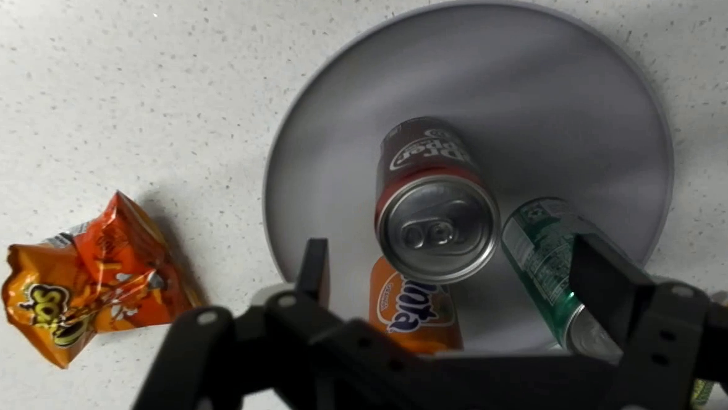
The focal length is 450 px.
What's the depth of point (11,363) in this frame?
0.375 m
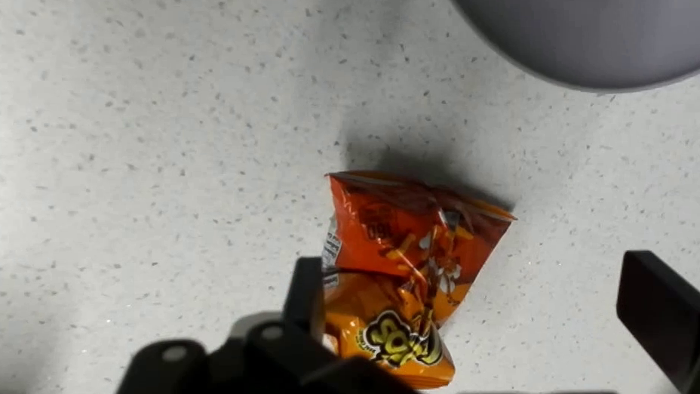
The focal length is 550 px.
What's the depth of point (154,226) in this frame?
0.264 m
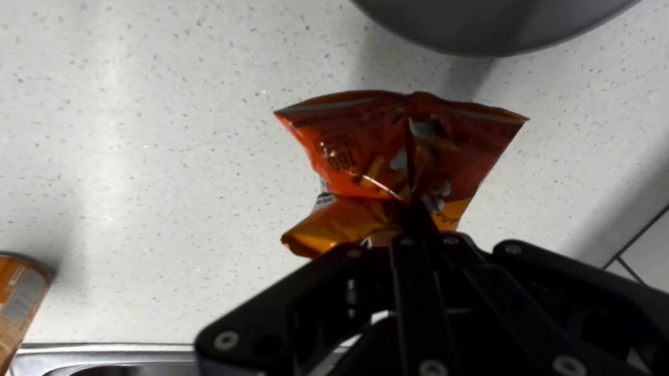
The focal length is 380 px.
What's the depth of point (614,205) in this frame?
0.353 m
